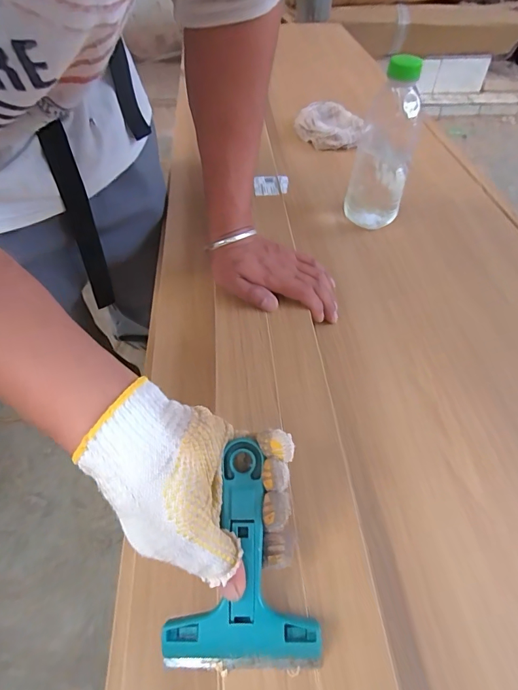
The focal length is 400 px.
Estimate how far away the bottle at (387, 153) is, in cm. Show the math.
Edges: (409, 54), (365, 229)
True span ≈ 26.0 cm
Span in pixels = √((409 − 365)² + (229 − 54)²) = 180 px
Distance = focal length × true span ÷ span in pixels = 400 × 26.0 ÷ 180 = 57.8 cm
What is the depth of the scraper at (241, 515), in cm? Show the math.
Edges: (238, 437), (238, 667)
True span ≈ 16.1 cm
Span in pixels = 667 − 437 = 230 px
Distance = focal length × true span ÷ span in pixels = 400 × 16.1 ÷ 230 = 28.0 cm
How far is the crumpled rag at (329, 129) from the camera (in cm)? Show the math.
Edges: (294, 125), (363, 125)
True span ≈ 14.4 cm
Span in pixels = 363 − 294 = 69 px
Distance = focal length × true span ÷ span in pixels = 400 × 14.4 ÷ 69 = 83.5 cm
